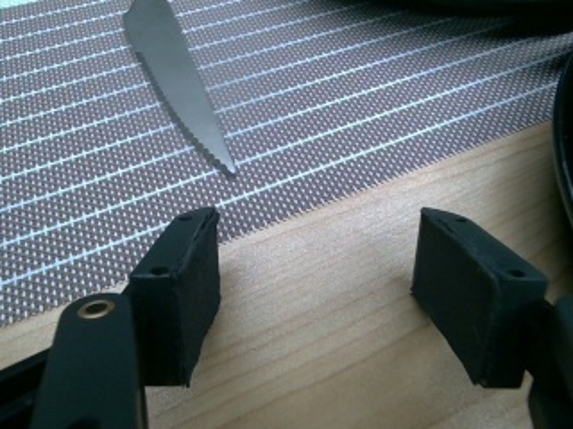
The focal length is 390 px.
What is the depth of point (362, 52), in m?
0.16
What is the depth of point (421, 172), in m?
0.13
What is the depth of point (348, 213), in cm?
11.9
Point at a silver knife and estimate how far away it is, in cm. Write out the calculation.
Position in the image: (151, 24)
Opposite edges: (163, 97), (200, 79)
Size in the image = √((200 - 163)² + (97 - 79)²) = 41 px
Real size ≈ 1.6 cm
Distance = focal length · real size / size in the image = 390 · 1.6 / 41 = 15.2 cm
